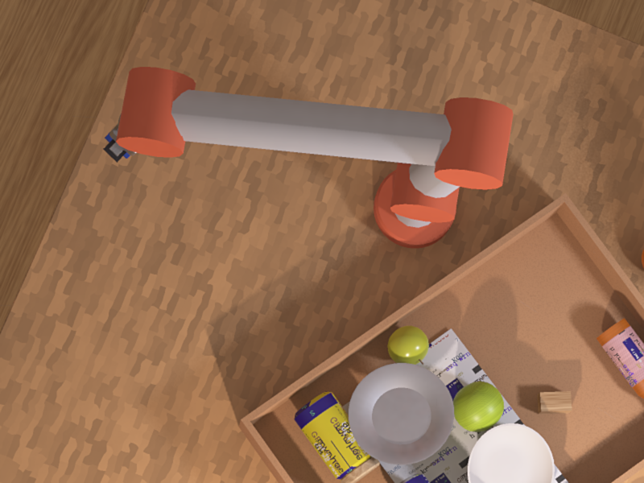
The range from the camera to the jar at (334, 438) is 3.84 meters.
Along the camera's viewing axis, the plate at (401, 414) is 3.87 meters out.
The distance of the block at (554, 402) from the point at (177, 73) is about 0.78 meters.
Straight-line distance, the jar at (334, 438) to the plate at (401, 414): 0.11 meters.
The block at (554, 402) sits 3.91 meters from the camera.
